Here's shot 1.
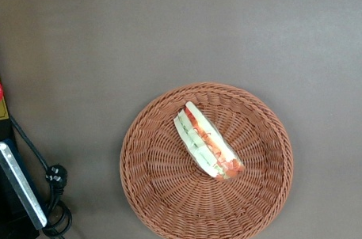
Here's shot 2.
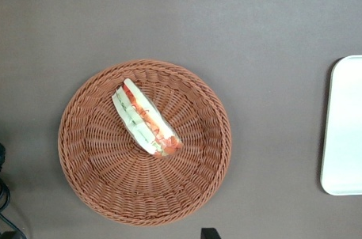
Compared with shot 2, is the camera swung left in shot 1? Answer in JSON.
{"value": "yes"}
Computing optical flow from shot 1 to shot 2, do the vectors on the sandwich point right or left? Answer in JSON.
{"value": "left"}
